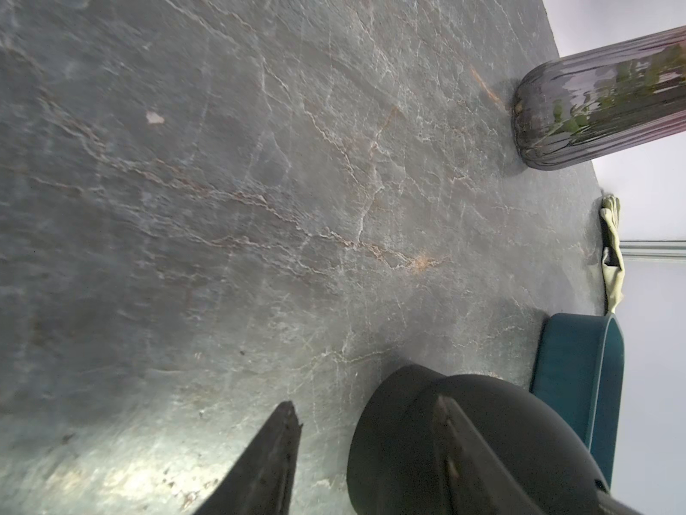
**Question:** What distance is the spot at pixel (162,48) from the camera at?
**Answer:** Around 11.4 cm.

